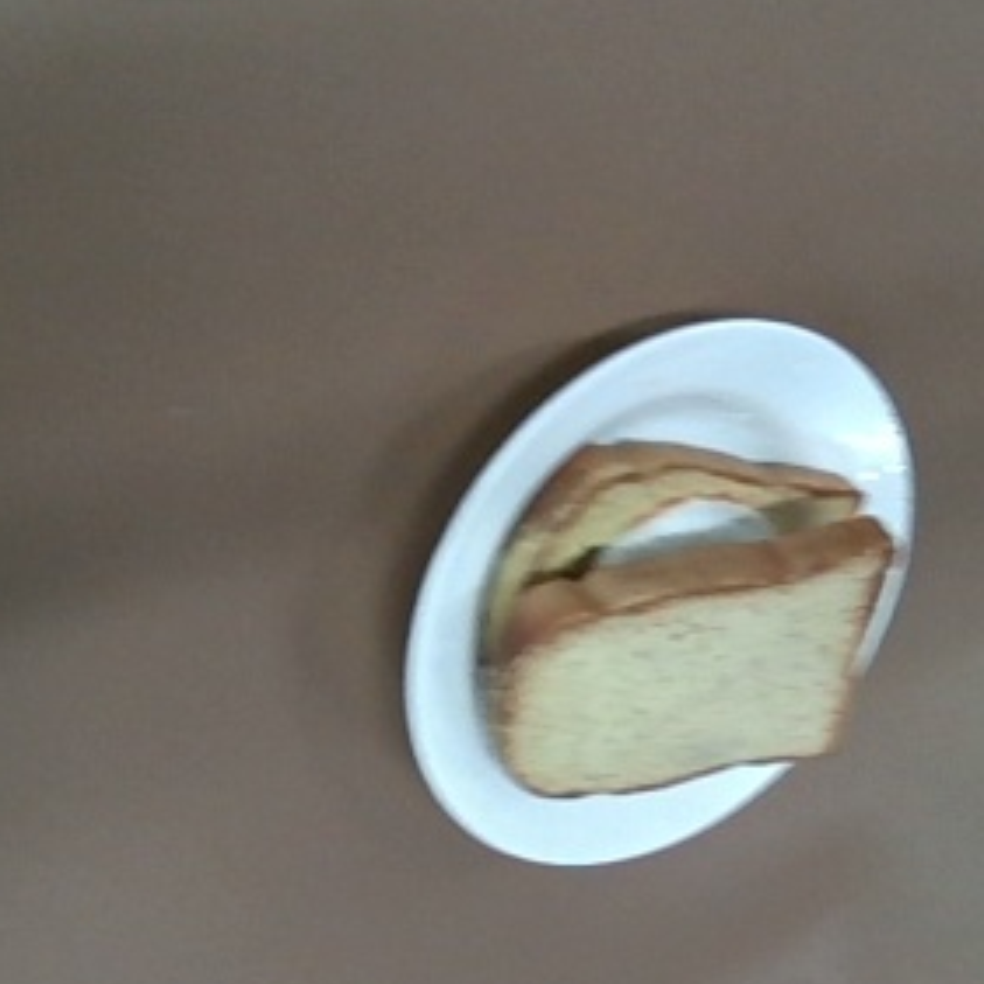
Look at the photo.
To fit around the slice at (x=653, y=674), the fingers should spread 13.7 cm.
